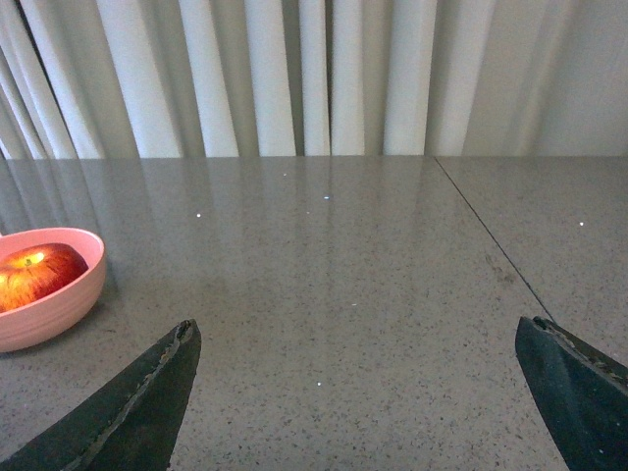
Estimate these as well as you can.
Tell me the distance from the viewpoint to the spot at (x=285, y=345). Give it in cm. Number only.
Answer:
32.1
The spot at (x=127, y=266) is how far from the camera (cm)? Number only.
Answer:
42.6
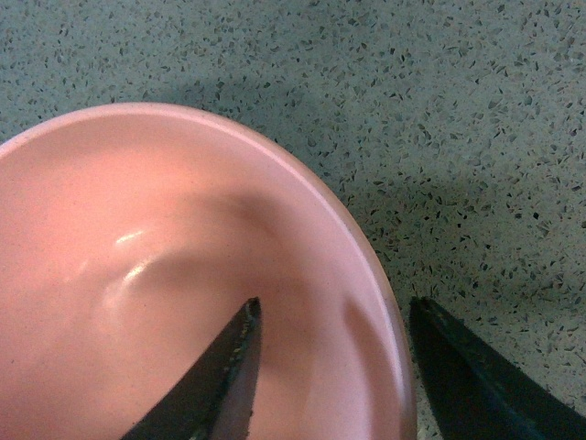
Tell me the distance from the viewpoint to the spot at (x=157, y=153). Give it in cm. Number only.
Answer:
10.4
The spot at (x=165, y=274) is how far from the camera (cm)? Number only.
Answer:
13.6
